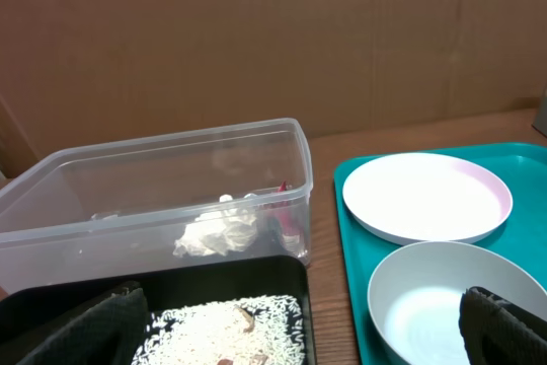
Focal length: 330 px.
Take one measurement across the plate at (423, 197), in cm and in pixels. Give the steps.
Real size: about 18.1 cm
Opposite edges: (344, 198), (512, 198)
Apparent size = 512 - 344 = 168 px
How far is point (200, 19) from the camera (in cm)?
50.4
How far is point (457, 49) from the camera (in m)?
0.557
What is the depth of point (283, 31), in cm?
52.1
